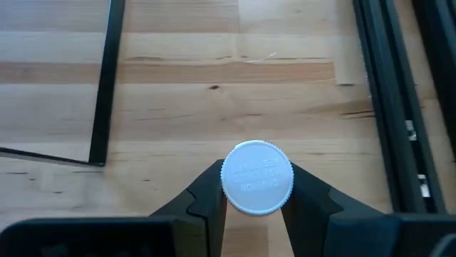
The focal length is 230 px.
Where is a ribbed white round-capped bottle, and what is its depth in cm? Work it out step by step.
Location: (256, 177)
Opposite edges: (221, 166), (292, 189)
Size in the image = sqrt((292 - 221)^2 + (189 - 166)^2) = 75 px
Actual size ≈ 2.6 cm
Distance = focal length * actual size / size in the image = 230 * 2.6 / 75 = 8.0 cm
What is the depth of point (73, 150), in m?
0.16
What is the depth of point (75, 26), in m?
0.18
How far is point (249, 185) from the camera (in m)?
0.08
